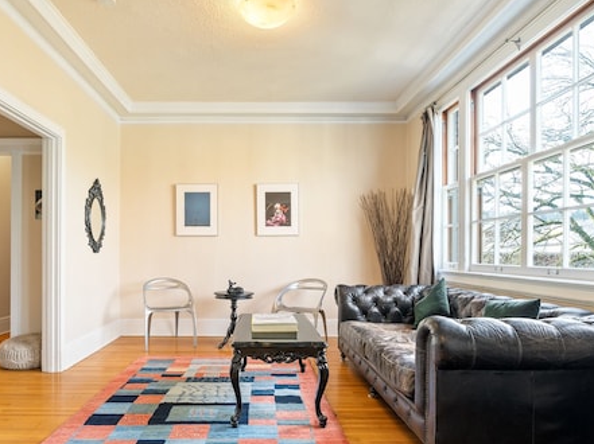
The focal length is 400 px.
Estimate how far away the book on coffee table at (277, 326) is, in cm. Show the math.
Opposite edges: (250, 326), (297, 326)
Physical size ≈ 29.9 cm
Size in pixels = 297 - 250 = 47 px
Distance from the camera = focal length · physical size / size in pixels = 400 · 29.9 / 47 = 254.5 cm
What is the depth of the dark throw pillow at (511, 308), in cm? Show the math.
Opposite edges: (482, 308), (540, 308)
Physical size ≈ 35.8 cm
Size in pixels = 540 - 482 = 58 px
Distance from the camera = focal length · physical size / size in pixels = 400 · 35.8 / 58 = 246.9 cm
